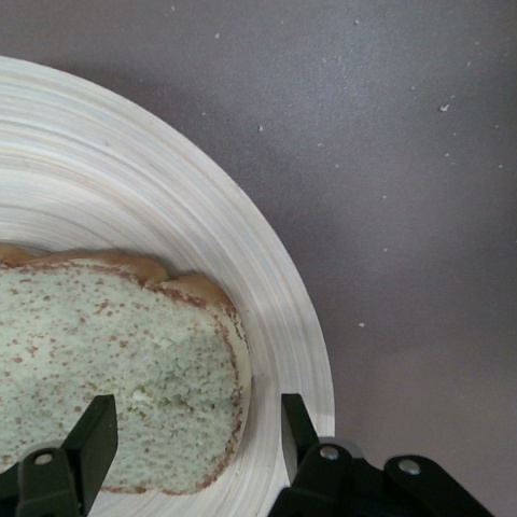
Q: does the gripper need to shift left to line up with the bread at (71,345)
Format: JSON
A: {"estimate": true}
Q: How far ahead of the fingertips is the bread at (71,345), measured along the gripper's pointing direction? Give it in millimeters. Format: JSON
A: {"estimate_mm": 14}
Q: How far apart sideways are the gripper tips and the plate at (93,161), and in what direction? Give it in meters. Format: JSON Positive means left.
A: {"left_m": 0.04}
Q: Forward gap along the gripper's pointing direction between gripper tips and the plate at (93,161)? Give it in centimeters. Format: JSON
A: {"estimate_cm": 1}
